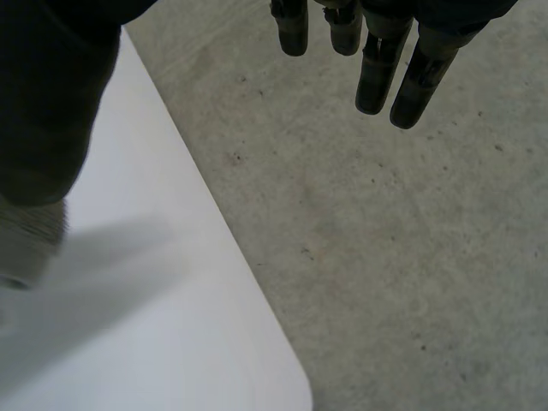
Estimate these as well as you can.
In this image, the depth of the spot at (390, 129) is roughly 53.3 centimeters.
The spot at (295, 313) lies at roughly 60.5 centimeters from the camera.
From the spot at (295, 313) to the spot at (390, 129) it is 35.4 centimeters.
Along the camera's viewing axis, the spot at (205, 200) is 58.6 centimeters out.
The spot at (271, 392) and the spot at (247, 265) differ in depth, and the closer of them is the spot at (271, 392).
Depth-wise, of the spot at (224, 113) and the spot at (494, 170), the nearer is the spot at (494, 170).
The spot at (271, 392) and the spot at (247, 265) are 21.0 centimeters apart.
